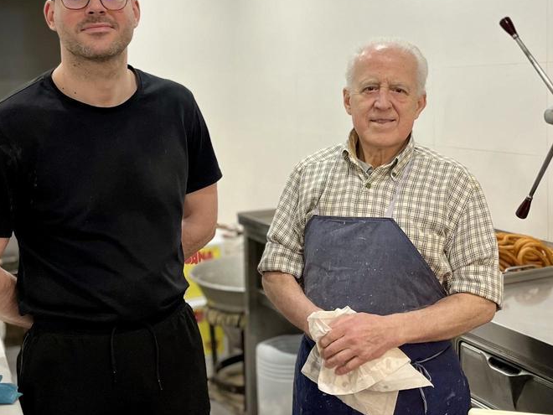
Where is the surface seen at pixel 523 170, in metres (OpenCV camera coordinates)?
(0.79, -0.12, 2.59)

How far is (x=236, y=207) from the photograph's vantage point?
4954 millimetres

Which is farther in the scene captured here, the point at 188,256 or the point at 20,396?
the point at 188,256

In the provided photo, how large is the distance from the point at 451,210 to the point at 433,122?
55.1 inches

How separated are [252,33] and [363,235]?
10.1 ft

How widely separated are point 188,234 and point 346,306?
437 millimetres

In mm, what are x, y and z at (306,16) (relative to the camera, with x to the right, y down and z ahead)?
(144, -920, 3934)

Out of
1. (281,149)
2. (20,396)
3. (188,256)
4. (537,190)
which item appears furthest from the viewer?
(281,149)

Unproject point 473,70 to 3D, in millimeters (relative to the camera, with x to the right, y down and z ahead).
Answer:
(680, -470, 2801)

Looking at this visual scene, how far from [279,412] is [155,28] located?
8.03 feet

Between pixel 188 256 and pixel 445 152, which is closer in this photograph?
pixel 188 256

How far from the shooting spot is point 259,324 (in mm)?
3386

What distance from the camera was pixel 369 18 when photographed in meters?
3.42

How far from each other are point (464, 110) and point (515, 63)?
0.31m

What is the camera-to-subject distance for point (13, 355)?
14.9ft

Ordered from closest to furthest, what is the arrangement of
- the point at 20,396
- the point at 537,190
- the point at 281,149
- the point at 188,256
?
1. the point at 20,396
2. the point at 188,256
3. the point at 537,190
4. the point at 281,149

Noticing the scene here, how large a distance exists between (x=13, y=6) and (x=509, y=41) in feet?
14.2

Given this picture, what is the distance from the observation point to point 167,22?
4689 millimetres

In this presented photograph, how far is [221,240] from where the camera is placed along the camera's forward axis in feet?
13.7

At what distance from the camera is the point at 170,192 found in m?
1.71

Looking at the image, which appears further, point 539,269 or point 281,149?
point 281,149

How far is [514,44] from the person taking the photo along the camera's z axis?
8.50 ft

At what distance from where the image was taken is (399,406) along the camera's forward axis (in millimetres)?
1670
